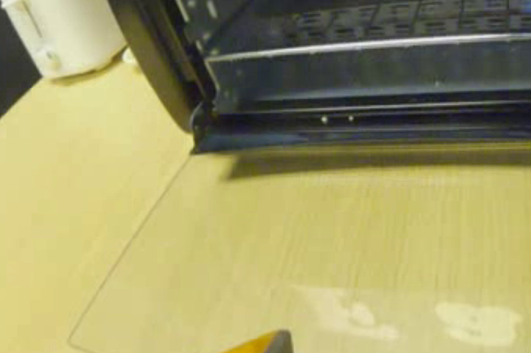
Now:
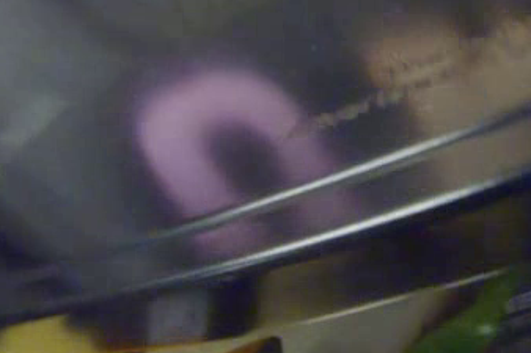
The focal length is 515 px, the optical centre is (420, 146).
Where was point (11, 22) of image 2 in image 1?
out of view
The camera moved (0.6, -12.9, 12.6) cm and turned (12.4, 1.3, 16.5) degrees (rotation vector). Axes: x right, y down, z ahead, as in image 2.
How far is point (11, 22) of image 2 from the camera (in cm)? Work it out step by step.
In image 1: out of view, so can't triangulate
Depth ~ 49.9 cm
